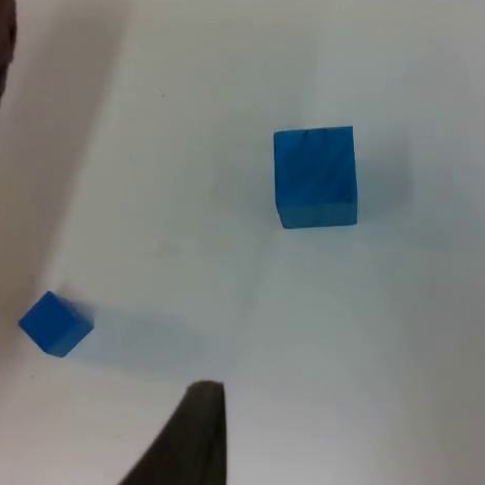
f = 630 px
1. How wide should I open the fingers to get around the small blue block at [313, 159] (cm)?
5 centimeters
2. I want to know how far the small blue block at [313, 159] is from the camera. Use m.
0.39 meters
